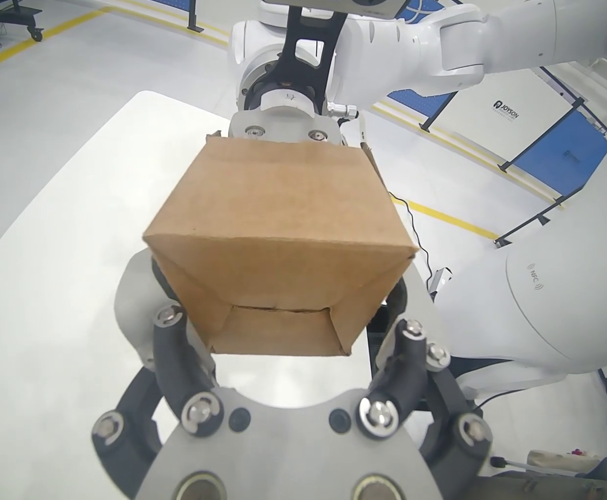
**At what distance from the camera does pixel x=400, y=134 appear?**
I'd estimate 2.66 m.

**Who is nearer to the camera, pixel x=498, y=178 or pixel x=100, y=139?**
Pixel x=100, y=139 is nearer the lens.

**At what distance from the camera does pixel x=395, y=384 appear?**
Depth: 0.07 m.

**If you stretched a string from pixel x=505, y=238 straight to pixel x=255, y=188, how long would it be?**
I get 2.91 m.

